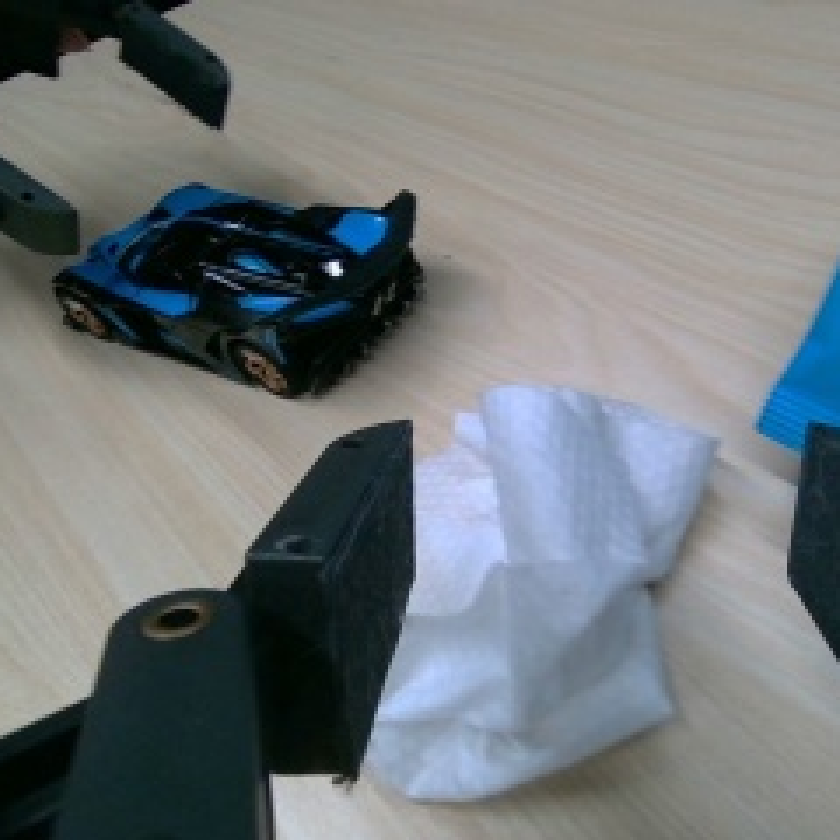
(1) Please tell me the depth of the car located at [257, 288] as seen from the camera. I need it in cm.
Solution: It's 22.6 centimeters away.
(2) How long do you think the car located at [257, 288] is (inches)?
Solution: Looks like 4.9 inches.
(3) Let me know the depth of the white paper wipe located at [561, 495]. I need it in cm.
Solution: 14.2 centimeters from the camera.
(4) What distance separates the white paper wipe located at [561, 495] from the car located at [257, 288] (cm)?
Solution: Around 13.3 centimeters.
